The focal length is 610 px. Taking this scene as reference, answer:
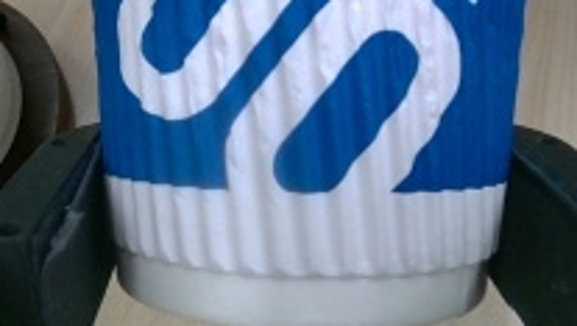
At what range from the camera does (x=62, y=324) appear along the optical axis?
0.067 meters

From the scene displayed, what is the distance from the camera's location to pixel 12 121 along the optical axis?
17.3 cm

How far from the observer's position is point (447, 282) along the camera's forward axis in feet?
0.233

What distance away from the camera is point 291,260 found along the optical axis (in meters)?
0.064

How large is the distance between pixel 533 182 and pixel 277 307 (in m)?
0.036

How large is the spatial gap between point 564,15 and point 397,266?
196 mm

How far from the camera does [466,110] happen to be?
0.216ft

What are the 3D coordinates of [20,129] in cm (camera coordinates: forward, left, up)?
(17.7, 8.1, 1.0)

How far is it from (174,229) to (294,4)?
0.028m

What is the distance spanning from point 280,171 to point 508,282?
0.130 ft

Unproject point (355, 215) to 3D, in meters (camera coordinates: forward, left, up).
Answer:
(0.064, -0.007, -0.005)

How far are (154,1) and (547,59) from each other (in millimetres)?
189

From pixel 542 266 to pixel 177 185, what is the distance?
45mm

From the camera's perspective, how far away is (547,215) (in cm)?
7.4

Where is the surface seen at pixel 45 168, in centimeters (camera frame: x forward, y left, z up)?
(7.7, 3.2, -0.1)

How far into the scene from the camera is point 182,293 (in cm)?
6.9

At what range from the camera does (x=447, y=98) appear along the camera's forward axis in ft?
0.211

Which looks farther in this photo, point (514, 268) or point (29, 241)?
point (514, 268)

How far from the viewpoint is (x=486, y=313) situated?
17.7cm
